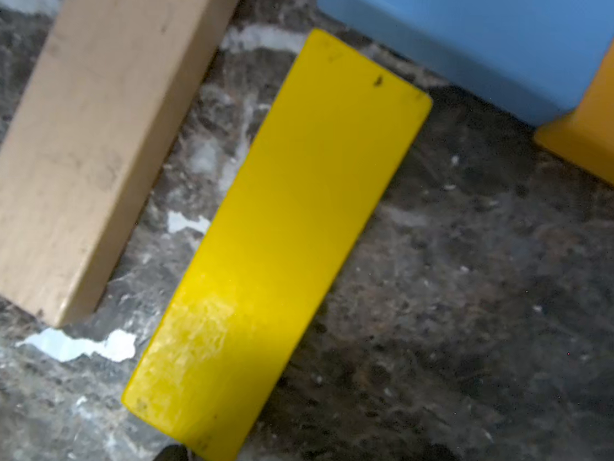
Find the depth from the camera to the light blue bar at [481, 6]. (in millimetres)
76 millimetres.
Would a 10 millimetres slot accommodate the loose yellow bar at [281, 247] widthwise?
No.
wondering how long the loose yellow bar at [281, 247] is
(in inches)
3.5 inches.
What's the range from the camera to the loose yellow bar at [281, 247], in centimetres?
8.1 centimetres.
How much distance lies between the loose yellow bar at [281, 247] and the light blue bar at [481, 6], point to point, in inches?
2.4 inches.
